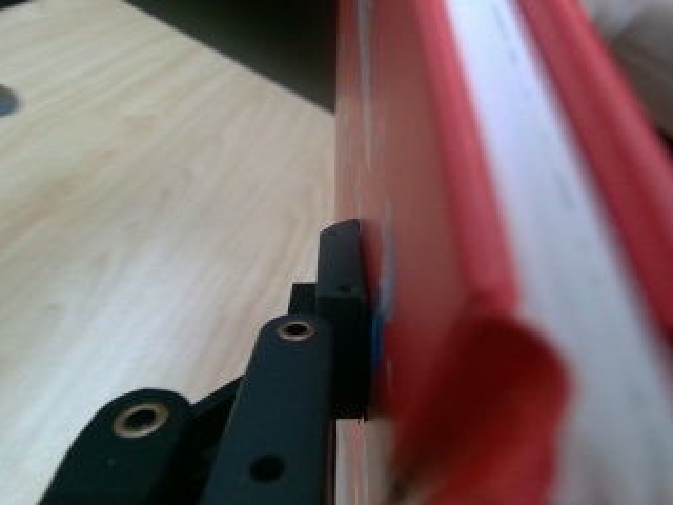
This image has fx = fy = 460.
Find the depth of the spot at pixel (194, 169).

about 16.4 in

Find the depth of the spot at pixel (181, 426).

about 2.5 in

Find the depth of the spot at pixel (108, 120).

about 16.2 in

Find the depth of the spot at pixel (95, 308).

about 11.7 in

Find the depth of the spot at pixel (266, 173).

about 17.8 in

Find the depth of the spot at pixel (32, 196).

about 13.1 in

